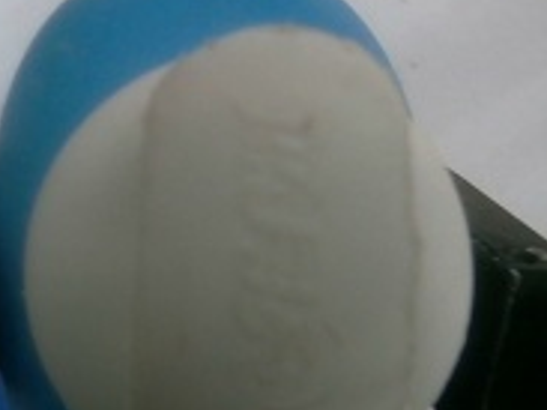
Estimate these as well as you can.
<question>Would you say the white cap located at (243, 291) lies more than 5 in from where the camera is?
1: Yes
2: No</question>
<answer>2</answer>
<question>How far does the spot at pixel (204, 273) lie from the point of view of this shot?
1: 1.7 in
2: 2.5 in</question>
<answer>2</answer>
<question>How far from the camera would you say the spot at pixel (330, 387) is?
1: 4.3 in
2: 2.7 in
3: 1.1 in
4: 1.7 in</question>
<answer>2</answer>
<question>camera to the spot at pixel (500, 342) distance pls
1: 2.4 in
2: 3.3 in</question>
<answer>2</answer>
